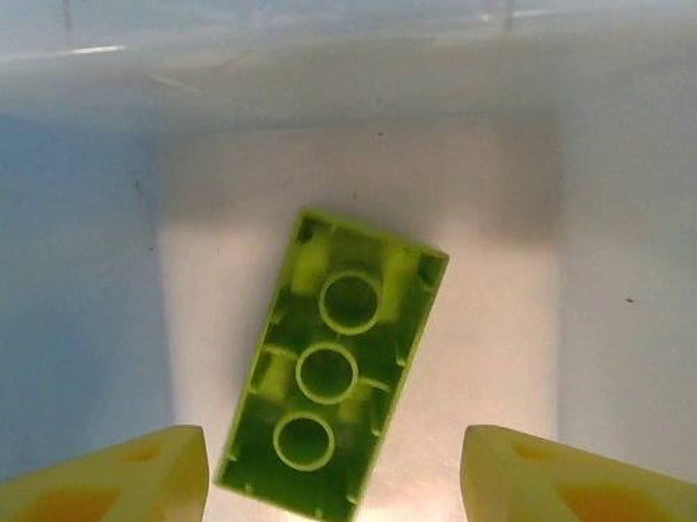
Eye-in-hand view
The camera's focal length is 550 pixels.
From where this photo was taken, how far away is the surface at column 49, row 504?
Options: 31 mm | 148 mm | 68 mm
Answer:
68 mm
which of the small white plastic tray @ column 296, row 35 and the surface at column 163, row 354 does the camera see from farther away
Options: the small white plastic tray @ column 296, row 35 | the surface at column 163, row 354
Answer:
the surface at column 163, row 354
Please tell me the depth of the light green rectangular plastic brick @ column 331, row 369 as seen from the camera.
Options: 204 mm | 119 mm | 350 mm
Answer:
119 mm
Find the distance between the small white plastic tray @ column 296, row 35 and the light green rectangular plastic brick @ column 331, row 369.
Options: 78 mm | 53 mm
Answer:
78 mm
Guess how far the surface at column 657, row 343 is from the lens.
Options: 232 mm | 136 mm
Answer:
136 mm
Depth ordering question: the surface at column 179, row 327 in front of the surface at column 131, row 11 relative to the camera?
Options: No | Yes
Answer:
No
